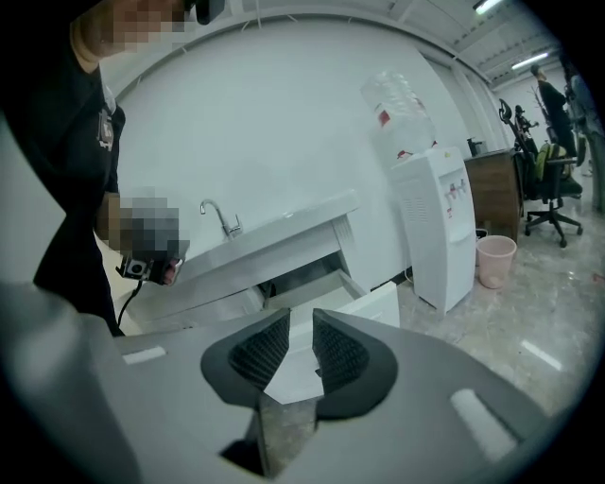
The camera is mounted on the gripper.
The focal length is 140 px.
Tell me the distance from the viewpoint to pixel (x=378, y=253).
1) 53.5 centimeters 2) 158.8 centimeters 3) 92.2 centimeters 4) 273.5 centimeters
3
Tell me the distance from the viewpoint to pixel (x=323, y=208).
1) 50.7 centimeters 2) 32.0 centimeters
2
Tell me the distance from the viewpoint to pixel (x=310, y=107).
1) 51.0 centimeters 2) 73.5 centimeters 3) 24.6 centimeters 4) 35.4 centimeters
2
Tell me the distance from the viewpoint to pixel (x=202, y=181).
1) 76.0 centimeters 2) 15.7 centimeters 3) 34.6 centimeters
1
